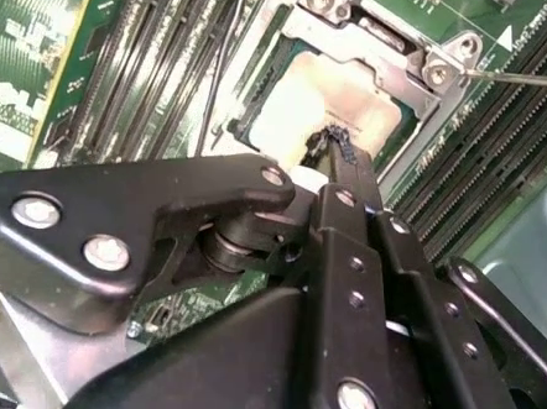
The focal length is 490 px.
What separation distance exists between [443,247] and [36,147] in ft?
0.51

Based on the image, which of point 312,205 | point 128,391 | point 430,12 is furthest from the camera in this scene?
point 430,12

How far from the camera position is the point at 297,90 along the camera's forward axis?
165 millimetres

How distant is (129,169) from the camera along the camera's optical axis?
0.09 metres

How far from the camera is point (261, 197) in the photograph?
10.9 centimetres

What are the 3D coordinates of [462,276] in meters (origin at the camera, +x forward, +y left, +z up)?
(0.119, -0.047, -0.018)

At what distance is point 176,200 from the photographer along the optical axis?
9.2 cm

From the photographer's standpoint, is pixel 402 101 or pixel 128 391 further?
pixel 402 101

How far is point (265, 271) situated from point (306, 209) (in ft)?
0.06

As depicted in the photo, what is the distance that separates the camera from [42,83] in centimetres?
17.7

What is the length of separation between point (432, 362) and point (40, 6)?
16.0cm

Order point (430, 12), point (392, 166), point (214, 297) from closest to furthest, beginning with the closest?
point (430, 12) < point (392, 166) < point (214, 297)

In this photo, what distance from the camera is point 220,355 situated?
71mm

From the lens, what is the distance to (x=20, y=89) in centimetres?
17.8

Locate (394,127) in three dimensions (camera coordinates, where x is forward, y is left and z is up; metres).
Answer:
(0.171, -0.043, 0.027)

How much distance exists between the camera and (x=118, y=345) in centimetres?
7.5

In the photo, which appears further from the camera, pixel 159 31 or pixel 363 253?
pixel 159 31

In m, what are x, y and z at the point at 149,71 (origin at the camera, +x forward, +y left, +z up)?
(0.169, 0.042, 0.046)

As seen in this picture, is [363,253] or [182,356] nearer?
[182,356]

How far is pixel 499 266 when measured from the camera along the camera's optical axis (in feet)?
0.64

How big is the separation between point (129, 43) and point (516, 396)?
151 mm

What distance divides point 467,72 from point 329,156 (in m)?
0.06
